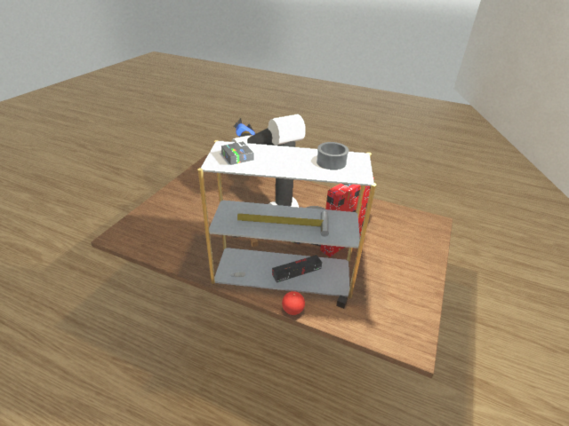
From the camera's viewpoint, is the hammer at column 290, row 221 closer in than the spot at pixel column 155, row 220?

yes

How far away from the viewer does the box at column 296, row 268 sit?

1.41 metres

The spot at pixel column 196, row 334 or the spot at pixel column 268, row 129, farther from camera?

the spot at pixel column 196, row 334

Please tell me the depth of the spot at pixel column 248, row 271 as seen from the camera.

1.44 metres

The spot at pixel column 371, row 174 — depth?

1.12 metres

is the spot at pixel column 13, row 310 further away than 4 metres from cam

no

